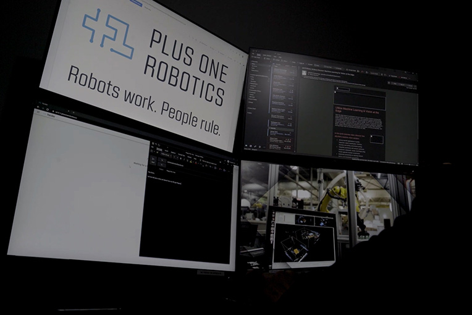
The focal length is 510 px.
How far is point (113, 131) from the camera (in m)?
1.311
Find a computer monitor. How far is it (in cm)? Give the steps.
Position in the image: (114, 208)
Opposite edges: (10, 173), (235, 249)
Apparent size = √((235 - 10)² + (249 - 173)²) = 237 px
Actual size ≈ 60.0 cm
Depth = focal length × actual size / apparent size = 510 × 60.0 / 237 = 129.1 cm
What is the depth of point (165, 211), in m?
1.384
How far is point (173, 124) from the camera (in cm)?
160.3
